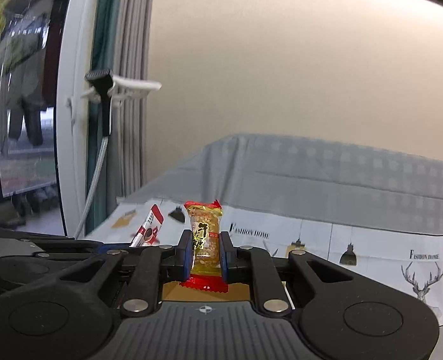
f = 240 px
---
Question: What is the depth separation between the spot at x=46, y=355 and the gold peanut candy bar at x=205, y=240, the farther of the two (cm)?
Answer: 10.7 centimeters

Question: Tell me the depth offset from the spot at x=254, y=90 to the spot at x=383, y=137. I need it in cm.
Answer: -17.0 centimeters

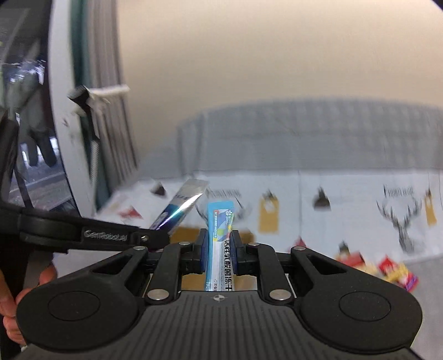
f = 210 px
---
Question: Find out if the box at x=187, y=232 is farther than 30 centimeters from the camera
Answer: Yes

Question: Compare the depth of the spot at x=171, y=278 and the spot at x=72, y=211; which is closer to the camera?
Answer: The spot at x=171, y=278

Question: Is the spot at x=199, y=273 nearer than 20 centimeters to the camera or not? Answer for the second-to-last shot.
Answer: Yes

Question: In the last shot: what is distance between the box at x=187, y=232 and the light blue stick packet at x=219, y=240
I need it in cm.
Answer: 44.6 centimeters

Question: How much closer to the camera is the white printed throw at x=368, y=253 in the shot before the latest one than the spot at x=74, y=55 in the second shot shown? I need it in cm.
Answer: 12.7 centimeters

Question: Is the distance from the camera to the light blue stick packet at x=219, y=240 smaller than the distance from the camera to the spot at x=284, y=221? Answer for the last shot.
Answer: Yes

